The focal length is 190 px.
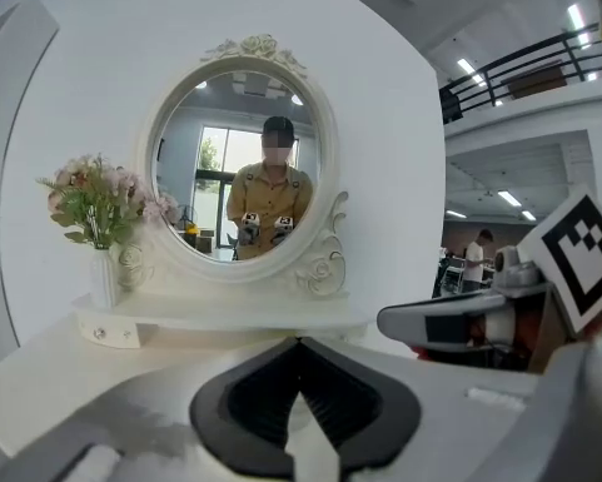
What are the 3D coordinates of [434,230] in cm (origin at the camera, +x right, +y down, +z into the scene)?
(57.2, -4.2, 71.6)

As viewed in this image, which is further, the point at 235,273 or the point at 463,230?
the point at 463,230

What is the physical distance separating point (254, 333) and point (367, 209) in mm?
486

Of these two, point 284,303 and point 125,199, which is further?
point 284,303

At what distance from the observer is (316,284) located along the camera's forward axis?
1.703ft

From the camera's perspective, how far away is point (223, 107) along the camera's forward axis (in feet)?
1.401

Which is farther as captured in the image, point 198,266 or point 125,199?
point 198,266

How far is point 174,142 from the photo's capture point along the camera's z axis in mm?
398

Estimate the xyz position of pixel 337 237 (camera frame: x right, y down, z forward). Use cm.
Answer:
(10.2, -1.0, 52.4)

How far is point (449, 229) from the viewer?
381.8cm

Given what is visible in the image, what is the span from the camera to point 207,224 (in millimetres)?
458

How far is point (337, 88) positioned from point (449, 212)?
4783mm

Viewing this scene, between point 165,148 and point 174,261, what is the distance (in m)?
0.291

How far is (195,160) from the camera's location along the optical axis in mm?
431

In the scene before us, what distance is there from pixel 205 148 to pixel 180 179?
106 mm

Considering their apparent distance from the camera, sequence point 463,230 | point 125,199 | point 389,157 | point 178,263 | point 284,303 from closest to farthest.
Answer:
point 125,199 → point 178,263 → point 284,303 → point 389,157 → point 463,230

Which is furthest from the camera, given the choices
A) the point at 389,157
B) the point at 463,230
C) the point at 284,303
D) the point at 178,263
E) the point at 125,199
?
the point at 463,230

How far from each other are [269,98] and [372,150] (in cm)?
35.2

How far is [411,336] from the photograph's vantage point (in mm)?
114

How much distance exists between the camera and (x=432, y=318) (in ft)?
0.343

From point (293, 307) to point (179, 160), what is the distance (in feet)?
1.575

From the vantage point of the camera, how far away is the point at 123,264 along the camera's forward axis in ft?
1.143

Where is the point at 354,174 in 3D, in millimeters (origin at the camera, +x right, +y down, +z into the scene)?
(163, -200, 542)
